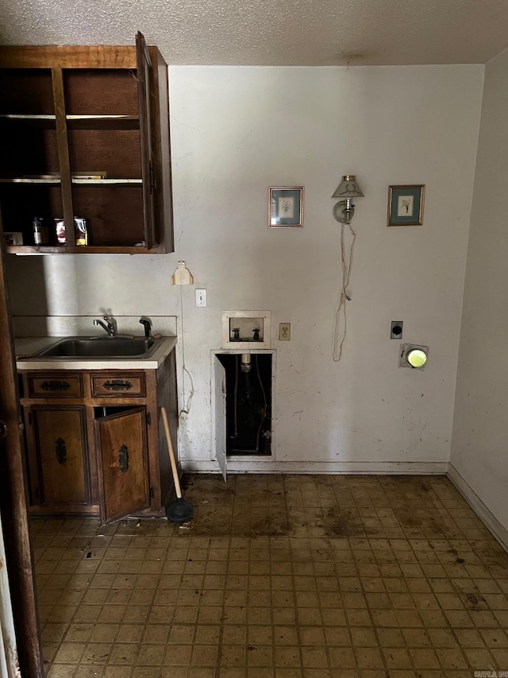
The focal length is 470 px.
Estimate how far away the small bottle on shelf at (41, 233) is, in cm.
253.7
